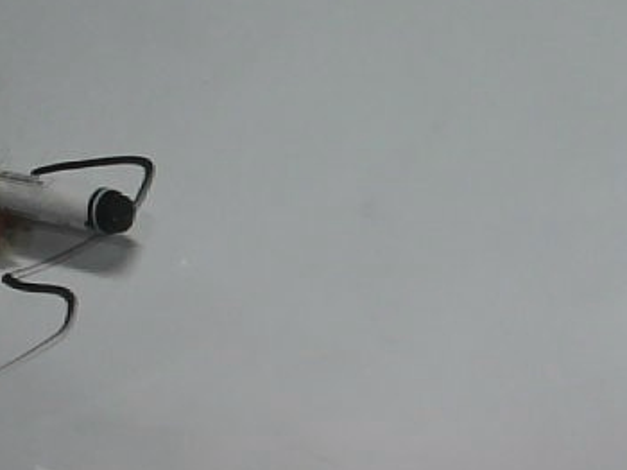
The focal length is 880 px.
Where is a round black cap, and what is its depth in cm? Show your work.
Pixel: (111, 210)
Edges: (90, 211), (135, 211)
Apparent size = 135 - 90 = 45 px
Physical size ≈ 1.6 cm
Distance = focal length * physical size / apparent size = 880 * 1.6 / 45 = 31.3 cm
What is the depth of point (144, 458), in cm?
28.4
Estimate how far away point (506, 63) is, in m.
0.31
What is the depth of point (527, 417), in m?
0.26
